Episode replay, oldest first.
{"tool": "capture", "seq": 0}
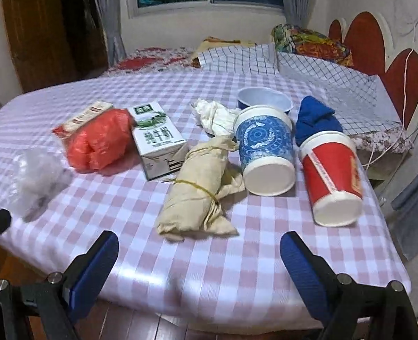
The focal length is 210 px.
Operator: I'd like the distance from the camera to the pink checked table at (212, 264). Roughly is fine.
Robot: 17 centimetres.
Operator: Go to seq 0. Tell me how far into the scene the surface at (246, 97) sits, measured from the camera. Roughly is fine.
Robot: 31 centimetres.
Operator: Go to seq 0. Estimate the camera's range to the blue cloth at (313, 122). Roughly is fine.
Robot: 25 centimetres.
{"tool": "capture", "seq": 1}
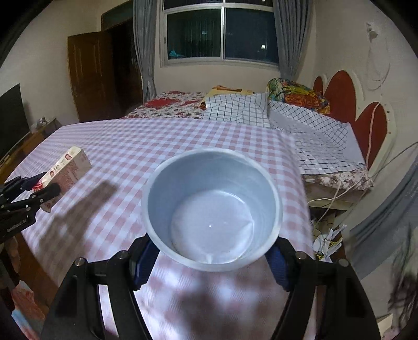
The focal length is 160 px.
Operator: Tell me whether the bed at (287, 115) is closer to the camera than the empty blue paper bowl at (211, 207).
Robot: No.
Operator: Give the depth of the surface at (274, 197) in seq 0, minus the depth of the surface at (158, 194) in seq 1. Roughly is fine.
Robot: 12 centimetres.
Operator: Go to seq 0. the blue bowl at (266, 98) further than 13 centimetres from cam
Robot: Yes.
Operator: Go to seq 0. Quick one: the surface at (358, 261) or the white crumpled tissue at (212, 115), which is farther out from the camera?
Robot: The white crumpled tissue at (212, 115).
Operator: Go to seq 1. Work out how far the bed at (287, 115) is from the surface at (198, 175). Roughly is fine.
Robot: 137 centimetres.
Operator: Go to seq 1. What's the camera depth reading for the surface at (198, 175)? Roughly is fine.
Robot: 13 centimetres.
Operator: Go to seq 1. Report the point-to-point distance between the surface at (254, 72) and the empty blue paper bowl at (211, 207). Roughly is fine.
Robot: 221 centimetres.
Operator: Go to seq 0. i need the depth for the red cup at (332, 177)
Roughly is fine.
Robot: 17 centimetres.
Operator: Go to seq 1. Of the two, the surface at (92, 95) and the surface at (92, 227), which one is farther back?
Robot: The surface at (92, 95).
